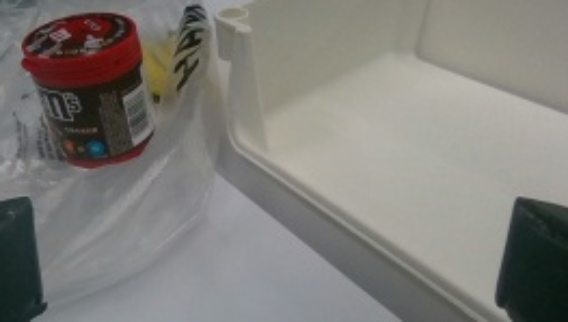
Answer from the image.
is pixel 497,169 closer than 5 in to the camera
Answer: No.
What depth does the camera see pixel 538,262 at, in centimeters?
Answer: I'd estimate 8.0 cm.
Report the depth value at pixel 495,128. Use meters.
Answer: Around 0.314 m.
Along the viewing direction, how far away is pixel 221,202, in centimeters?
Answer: It's roughly 25.6 cm from the lens.
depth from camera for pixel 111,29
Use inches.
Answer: 10.1 in, roughly.
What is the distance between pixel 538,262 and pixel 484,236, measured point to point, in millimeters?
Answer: I'd say 174 mm.
